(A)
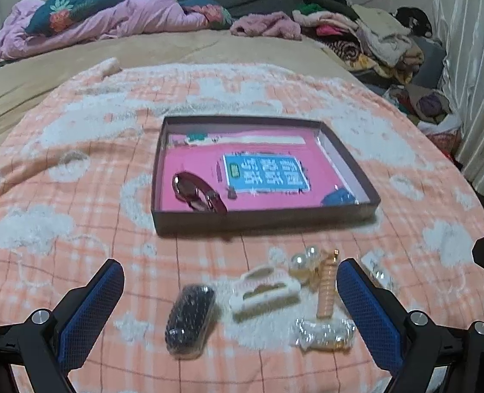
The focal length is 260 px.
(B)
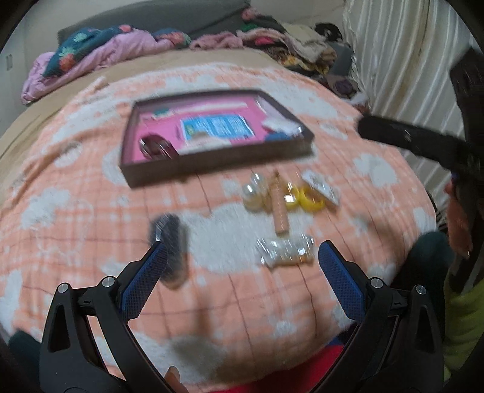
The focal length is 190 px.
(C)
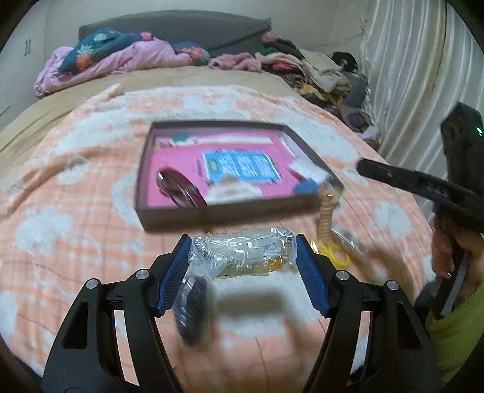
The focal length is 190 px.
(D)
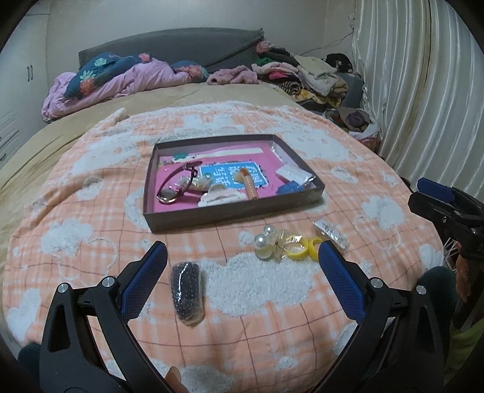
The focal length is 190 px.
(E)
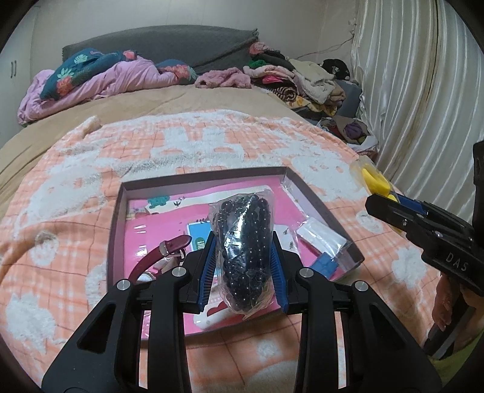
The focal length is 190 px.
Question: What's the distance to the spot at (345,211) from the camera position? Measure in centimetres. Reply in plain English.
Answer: I'd say 32.7 cm.

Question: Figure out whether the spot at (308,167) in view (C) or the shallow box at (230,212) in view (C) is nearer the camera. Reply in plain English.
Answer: The shallow box at (230,212) in view (C), I think.

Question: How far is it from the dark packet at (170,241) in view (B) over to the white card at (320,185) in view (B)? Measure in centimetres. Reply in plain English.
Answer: ~19.8 cm

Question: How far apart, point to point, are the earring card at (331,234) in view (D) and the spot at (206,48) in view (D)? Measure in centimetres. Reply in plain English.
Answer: I'd say 209.5 cm.

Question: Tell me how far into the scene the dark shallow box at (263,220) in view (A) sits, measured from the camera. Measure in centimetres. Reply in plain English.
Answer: It's 30.7 cm away.

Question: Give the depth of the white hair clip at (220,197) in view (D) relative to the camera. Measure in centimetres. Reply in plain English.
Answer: Roughly 28.7 cm.

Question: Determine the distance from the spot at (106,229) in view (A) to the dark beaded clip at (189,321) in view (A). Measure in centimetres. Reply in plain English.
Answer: Straight line: 15.7 cm.

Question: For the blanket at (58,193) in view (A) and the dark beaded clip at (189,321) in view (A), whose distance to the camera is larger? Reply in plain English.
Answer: It would be the blanket.

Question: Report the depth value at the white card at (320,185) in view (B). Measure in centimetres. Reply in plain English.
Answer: Estimated at 23.8 cm.

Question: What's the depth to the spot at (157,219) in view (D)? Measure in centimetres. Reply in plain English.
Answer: I'd estimate 24.1 cm.

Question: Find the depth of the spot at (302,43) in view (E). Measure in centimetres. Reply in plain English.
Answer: Approximately 161.4 cm.

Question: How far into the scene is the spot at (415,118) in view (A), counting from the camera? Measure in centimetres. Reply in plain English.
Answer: About 128.2 cm.

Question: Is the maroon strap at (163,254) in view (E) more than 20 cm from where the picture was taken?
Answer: nope

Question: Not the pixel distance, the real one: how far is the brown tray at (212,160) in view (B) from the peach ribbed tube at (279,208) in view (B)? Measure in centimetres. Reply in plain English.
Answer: About 10.9 cm, straight-line.

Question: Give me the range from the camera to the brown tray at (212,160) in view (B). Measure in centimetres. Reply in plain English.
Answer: About 24.7 cm.

